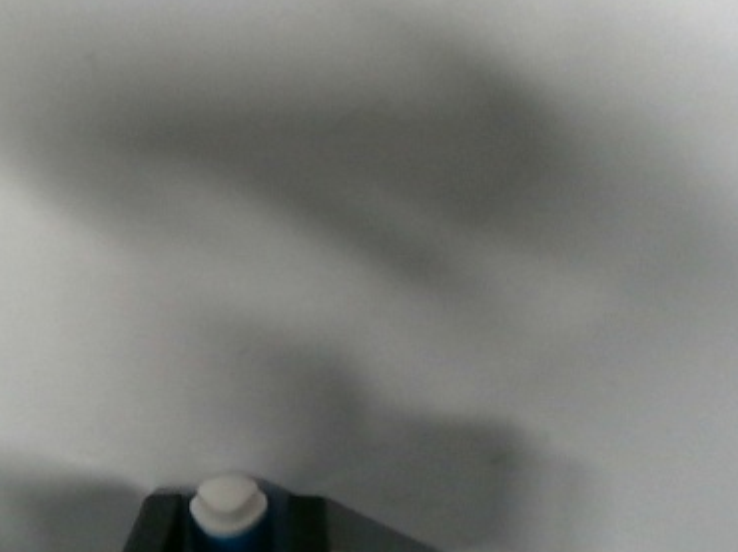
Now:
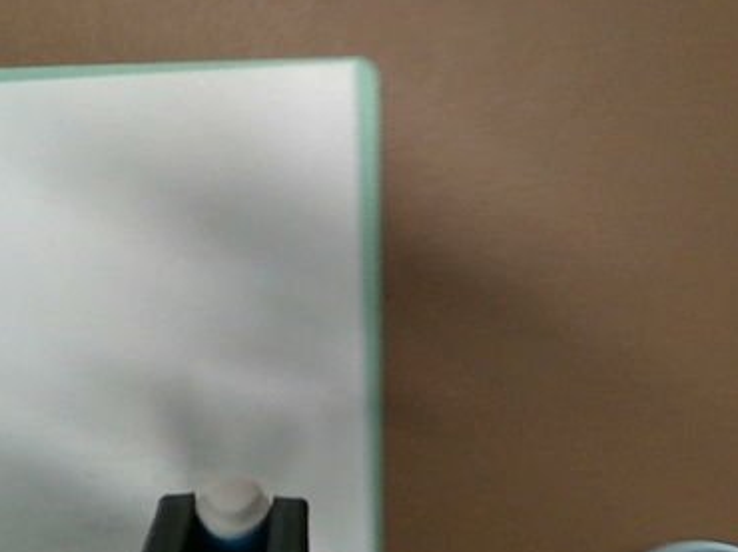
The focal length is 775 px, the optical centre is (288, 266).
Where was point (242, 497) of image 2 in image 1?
moved
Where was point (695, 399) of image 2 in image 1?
out of view
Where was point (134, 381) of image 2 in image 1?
[279, 386]
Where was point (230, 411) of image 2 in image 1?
[484, 455]
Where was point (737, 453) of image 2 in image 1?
out of view
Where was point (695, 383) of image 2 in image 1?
out of view
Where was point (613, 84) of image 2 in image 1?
out of view
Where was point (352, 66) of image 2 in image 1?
out of view
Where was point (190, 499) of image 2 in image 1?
on the gripper
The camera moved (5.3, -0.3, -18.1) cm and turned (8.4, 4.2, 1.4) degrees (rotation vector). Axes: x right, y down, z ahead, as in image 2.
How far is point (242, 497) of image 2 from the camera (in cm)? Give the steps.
In image 1: it moved, so can't triangulate
Estimated depth ~ 15.8 cm
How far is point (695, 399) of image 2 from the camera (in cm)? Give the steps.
In image 1: out of view, so can't triangulate
Estimated depth ~ 32.0 cm
